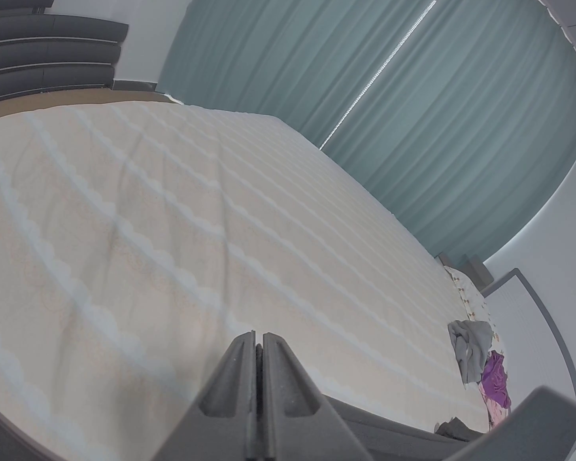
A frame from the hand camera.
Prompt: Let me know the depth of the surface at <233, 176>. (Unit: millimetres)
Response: 358 millimeters

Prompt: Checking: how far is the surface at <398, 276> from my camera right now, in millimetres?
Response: 531 millimeters

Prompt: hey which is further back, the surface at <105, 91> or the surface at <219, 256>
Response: The surface at <105, 91>

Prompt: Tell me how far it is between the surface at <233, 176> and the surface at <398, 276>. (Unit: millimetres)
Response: 494 millimeters

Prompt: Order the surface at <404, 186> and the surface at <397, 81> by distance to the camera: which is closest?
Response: The surface at <397, 81>

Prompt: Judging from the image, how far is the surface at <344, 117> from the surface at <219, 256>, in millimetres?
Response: 1503 millimeters

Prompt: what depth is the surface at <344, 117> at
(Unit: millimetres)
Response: 1361 millimeters

